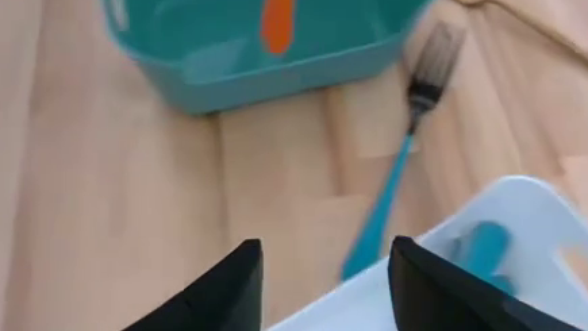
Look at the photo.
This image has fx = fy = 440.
How far left or right of the fingertips is the blue-handled fork at (x=398, y=170)? Round it. Use a full sentence. Compared with the fingertips, the blue-handled fork at (x=398, y=170) sits off to the side by 6 cm to the right.
How far does the arm still need to advance before the fingertips are even with the blue-handled fork at (x=398, y=170)? Round it. Use a full sentence. Ignoring sideways offset, the blue-handled fork at (x=398, y=170) is ahead of the fingertips along the gripper's axis by 18 cm.
